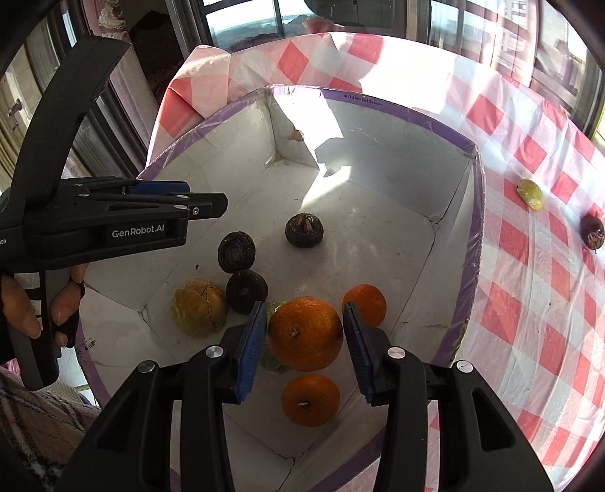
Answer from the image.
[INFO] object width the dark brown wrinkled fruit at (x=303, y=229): 0.039 m
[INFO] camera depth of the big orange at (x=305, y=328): 0.093 m
